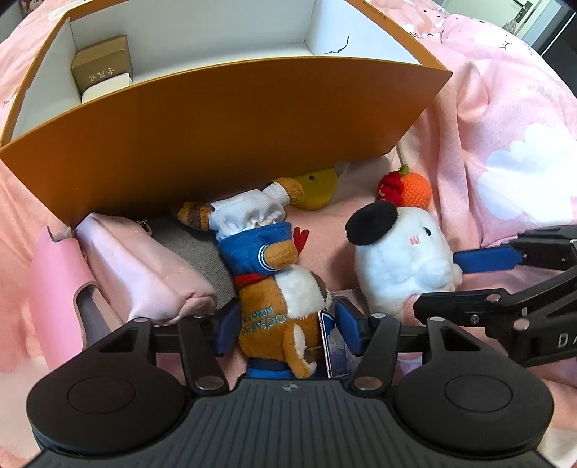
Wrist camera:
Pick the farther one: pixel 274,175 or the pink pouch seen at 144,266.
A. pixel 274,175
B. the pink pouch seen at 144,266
A

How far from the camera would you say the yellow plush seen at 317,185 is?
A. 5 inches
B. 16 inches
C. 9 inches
C

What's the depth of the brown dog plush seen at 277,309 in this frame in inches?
5 inches

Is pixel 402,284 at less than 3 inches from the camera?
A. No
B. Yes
A

